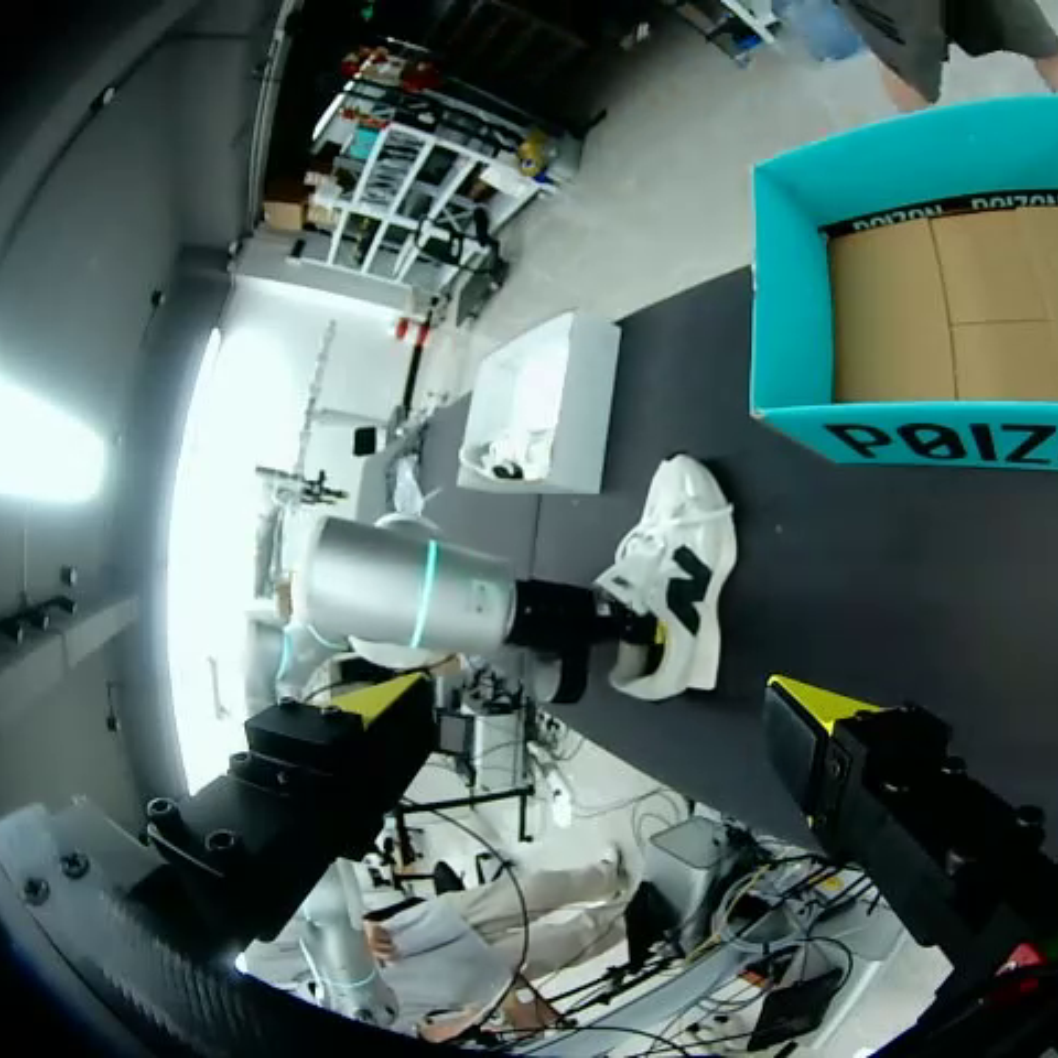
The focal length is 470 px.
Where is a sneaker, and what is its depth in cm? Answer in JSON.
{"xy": [673, 563], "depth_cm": 50.2}
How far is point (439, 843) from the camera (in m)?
3.185
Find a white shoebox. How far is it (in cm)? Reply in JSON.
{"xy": [541, 386], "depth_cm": 90.9}
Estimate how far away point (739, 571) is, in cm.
51.9
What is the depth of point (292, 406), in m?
4.043
